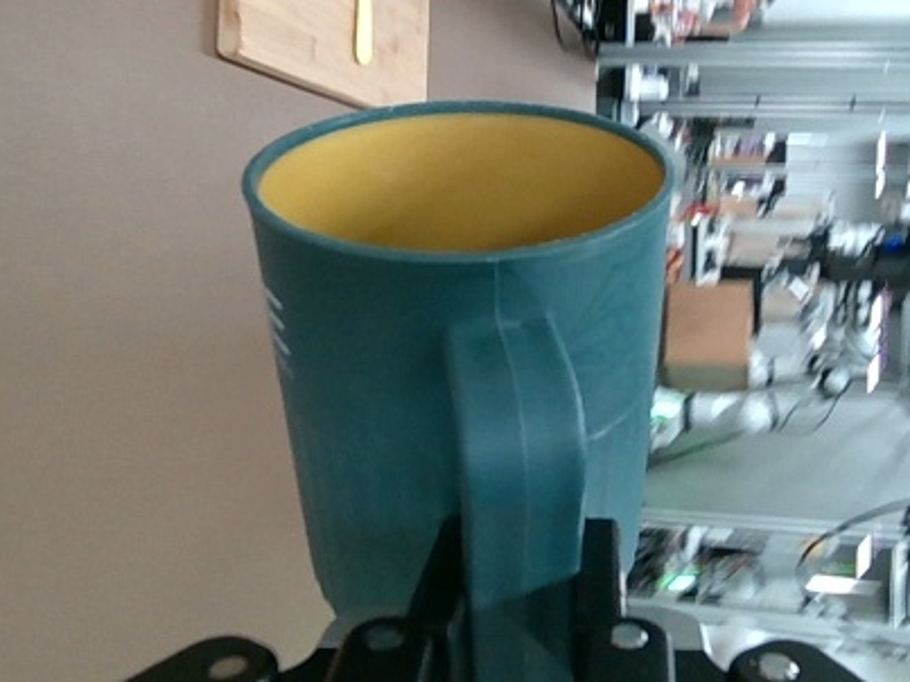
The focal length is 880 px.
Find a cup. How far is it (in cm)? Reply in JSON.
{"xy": [464, 256], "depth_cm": 13.2}
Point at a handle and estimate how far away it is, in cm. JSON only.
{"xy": [513, 380], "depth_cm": 12.7}
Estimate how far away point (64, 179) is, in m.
0.45
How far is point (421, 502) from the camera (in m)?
0.15
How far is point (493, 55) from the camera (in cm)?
117.5
